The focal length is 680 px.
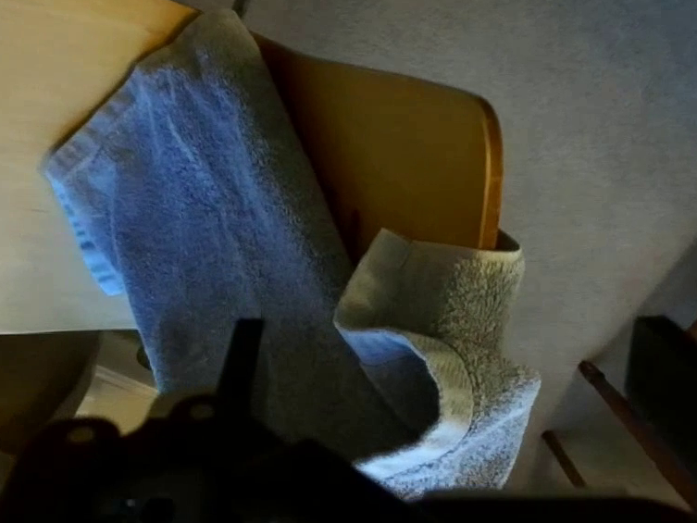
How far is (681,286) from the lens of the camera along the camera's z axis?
1353 millimetres

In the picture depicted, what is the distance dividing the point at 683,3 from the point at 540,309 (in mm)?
574

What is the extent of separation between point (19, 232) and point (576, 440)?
120.1 cm

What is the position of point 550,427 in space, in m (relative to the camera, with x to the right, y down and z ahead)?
(0.426, 0.352, 1.456)

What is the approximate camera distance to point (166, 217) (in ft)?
2.01

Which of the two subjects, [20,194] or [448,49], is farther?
[448,49]

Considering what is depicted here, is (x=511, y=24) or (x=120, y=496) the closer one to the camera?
(x=120, y=496)

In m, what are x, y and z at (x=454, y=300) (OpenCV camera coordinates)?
(0.052, 0.019, 0.336)

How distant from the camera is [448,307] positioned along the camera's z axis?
0.34 m

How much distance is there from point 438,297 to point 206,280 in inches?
10.79

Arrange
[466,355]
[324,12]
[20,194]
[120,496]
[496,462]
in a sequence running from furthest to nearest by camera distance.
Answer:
[324,12] → [20,194] → [496,462] → [466,355] → [120,496]

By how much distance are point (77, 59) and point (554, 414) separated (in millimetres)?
1177

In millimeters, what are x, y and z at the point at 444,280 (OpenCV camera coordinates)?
(48, 10, 343)

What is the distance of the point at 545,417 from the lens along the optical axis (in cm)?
144.8

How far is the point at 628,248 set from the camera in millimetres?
1292

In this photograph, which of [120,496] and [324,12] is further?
[324,12]

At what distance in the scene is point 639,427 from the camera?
1264mm

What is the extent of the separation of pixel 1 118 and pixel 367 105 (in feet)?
1.38

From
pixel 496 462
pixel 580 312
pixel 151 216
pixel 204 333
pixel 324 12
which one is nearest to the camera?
pixel 496 462

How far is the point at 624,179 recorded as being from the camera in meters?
1.23

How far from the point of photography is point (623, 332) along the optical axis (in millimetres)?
1379

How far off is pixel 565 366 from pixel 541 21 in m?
0.68

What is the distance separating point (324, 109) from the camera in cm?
49.1
